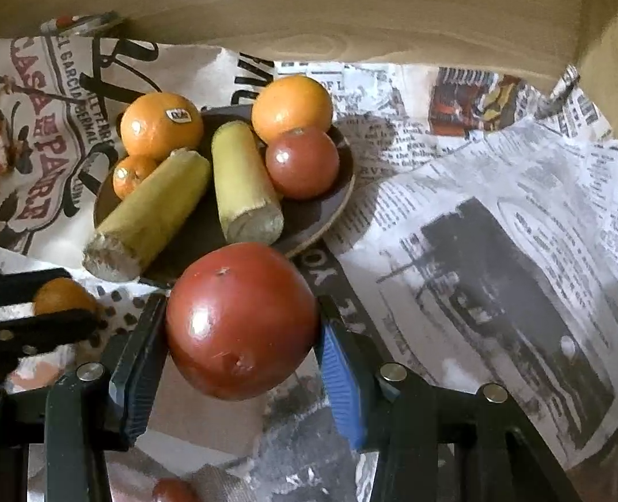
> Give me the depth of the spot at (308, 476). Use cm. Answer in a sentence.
The spot at (308, 476) appears at a camera distance of 13.1 centimetres.
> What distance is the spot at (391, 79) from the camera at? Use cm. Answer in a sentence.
From the viewpoint of this photo, the spot at (391, 79) is 31.9 centimetres away.
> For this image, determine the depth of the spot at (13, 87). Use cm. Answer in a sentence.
Relative to the camera, the spot at (13, 87) sits at a depth of 25.0 centimetres.
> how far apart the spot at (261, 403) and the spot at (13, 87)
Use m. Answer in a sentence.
The actual distance between the spot at (261, 403) and the spot at (13, 87) is close to 0.389 metres.
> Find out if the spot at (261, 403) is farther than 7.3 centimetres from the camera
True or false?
True
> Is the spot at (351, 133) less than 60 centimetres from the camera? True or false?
True
